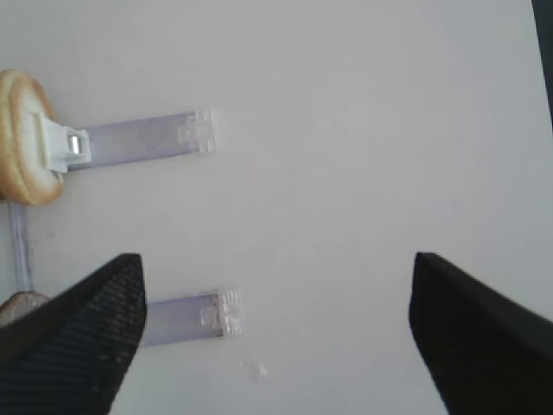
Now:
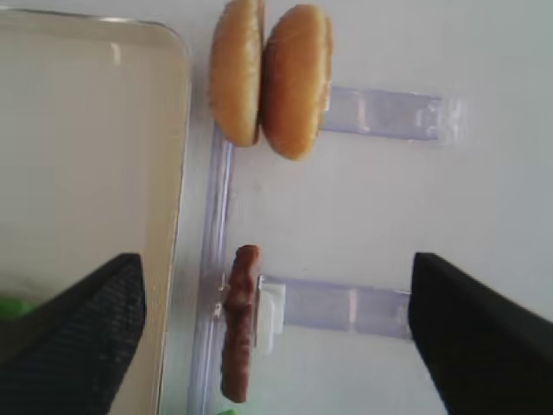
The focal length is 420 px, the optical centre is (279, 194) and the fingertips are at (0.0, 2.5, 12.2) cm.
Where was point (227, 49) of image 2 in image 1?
out of view
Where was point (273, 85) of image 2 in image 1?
out of view
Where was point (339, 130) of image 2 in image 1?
[109, 164]
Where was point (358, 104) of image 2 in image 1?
[122, 136]
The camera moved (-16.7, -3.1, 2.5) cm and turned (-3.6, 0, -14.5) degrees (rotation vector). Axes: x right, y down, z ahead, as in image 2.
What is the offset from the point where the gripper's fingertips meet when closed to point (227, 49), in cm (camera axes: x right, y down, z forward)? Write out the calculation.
Same point in image 1: out of view, so can't triangulate
Depth by eye ≈ 22.0 cm
Right of the camera = (x - centre x) · depth / focal length = (227 - 279) · 22.0 / 420 = -2.7 cm
Down from the camera = (y - centre y) · depth / focal length = (49 - 194) · 22.0 / 420 = -7.6 cm
From the fingertips = (right, down, depth) - fingertips = (-2.7, -7.6, 22.0) - (0.0, 2.5, 12.2) = (-2.7, -10.1, 9.8) cm
Between the fingers? no
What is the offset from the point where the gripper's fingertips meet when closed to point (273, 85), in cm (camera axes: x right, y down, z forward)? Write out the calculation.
Same point in image 1: out of view, so can't triangulate
Depth by eye ≈ 23.1 cm
Right of the camera = (x - centre x) · depth / focal length = (273 - 279) · 23.1 / 420 = -0.3 cm
Down from the camera = (y - centre y) · depth / focal length = (85 - 194) · 23.1 / 420 = -6.0 cm
From the fingertips = (right, down, depth) - fingertips = (-0.3, -6.0, 23.1) - (0.0, 2.5, 12.2) = (-0.3, -8.5, 10.9) cm
Between the fingers? no
